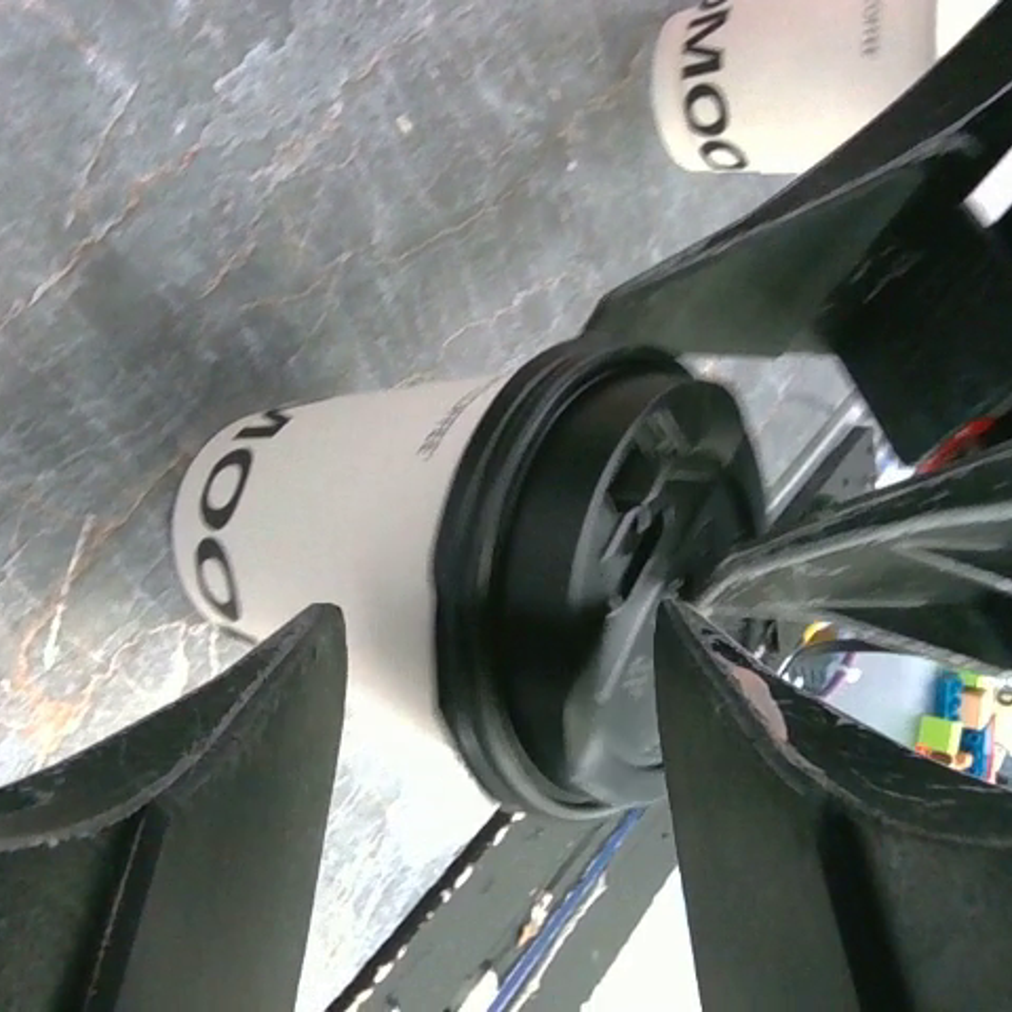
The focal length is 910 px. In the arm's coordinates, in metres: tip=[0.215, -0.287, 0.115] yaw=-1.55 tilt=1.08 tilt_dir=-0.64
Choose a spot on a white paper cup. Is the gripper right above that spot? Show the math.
White paper cup: at (781, 72)
Going straight down, the gripper lands at: (495, 622)
Error right in the picture ≈ 0.201 m
Error up in the picture ≈ 0.149 m
Picture right, in the arm's axes = (cos(yaw), sin(yaw)) = (cos(-1.55), sin(-1.55)) = (0.021, -1.000)
Picture up, in the arm's axes = (-sin(yaw), cos(yaw)) = (1.000, 0.021)
Move = error right × picture right + error up × picture up = 0.201 × (0.021, -1.000) + 0.149 × (1.000, 0.021) = (0.153, -0.198) m
New position = tip + move = (0.215, -0.287) + (0.153, -0.198) = (0.368, -0.485) m
Length of the move = √(0.153² + (-0.198)²) = 0.250 m
Lined up (within 0.02 m)? 0.250 ≥ 0.02, so no
